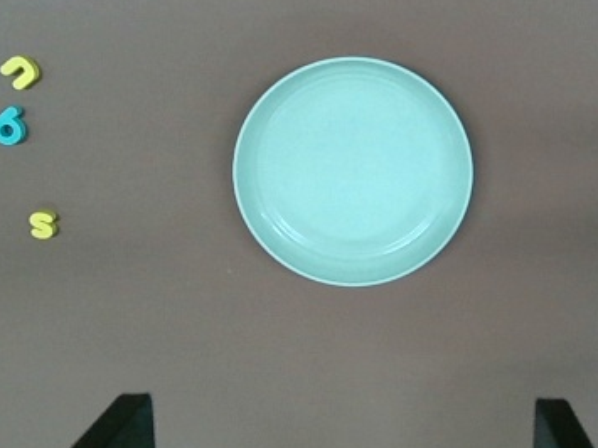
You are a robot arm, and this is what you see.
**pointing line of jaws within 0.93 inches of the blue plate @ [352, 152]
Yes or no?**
No.

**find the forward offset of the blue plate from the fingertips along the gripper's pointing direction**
15.8 inches.

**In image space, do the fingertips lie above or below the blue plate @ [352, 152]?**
Below.

